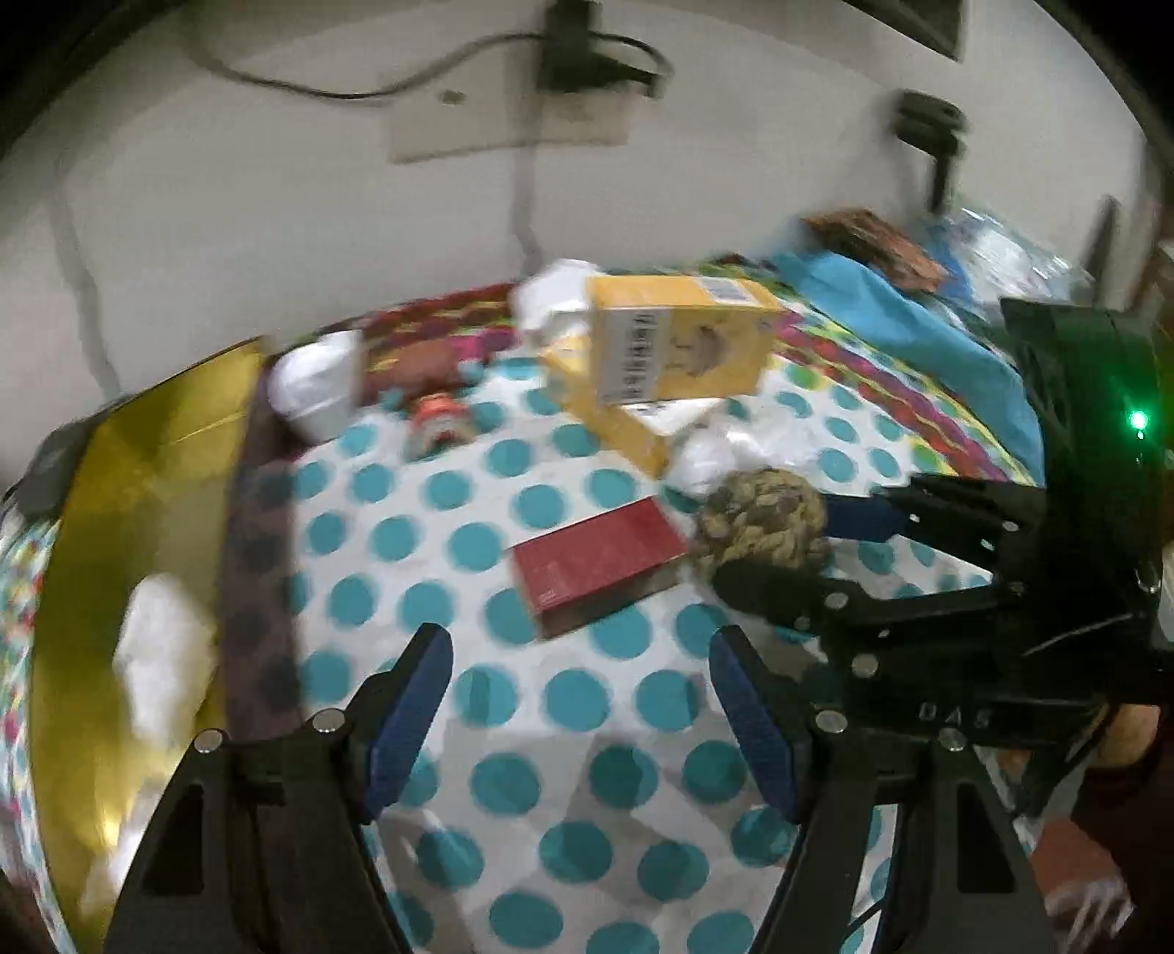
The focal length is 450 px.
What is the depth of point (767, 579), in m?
0.13
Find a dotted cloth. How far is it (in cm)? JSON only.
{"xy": [580, 803], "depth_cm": 12.9}
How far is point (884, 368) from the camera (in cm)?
28.7
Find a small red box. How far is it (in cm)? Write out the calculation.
Location: (585, 571)
Opposite edges: (522, 596), (680, 535)
Apparent span = √((680 − 522)² + (596 − 535)²) = 169 px
Physical span ≈ 6.0 cm
Distance = focal length × physical span / apparent span = 450 × 6.0 / 169 = 16.0 cm
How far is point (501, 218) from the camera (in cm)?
28.5
